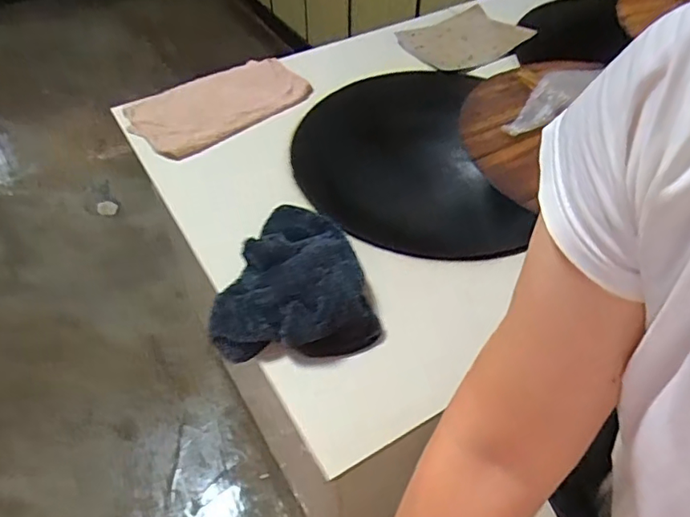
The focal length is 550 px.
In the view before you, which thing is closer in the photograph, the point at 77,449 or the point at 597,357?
the point at 597,357

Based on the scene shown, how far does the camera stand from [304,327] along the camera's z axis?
0.644 m

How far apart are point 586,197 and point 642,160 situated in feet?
0.108

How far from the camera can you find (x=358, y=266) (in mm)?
716

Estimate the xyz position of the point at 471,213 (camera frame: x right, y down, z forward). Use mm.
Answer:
(219, -79, 952)

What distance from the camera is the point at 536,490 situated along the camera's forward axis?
0.371 m

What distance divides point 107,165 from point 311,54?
3.920ft

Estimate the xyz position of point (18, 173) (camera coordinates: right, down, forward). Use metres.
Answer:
(-1.221, -0.320, 2.053)

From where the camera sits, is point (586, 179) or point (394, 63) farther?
point (394, 63)

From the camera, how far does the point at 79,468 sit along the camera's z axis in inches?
53.31

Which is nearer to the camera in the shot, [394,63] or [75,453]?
[394,63]

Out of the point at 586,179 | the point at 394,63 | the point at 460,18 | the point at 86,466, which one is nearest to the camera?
the point at 586,179

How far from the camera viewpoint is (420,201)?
978 millimetres

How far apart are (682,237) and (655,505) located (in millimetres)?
162

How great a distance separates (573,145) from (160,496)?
52.99 inches

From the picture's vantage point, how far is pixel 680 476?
26.9cm

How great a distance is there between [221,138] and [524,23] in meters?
0.718

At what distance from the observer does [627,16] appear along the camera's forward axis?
1.184 m

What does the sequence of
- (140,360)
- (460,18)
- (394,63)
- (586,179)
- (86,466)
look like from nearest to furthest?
(586,179) < (394,63) < (460,18) < (86,466) < (140,360)

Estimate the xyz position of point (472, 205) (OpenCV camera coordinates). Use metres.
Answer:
(0.226, -0.095, 0.973)

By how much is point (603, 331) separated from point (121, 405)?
4.643ft

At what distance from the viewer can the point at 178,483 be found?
135.1cm

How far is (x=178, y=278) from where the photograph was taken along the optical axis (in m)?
1.601
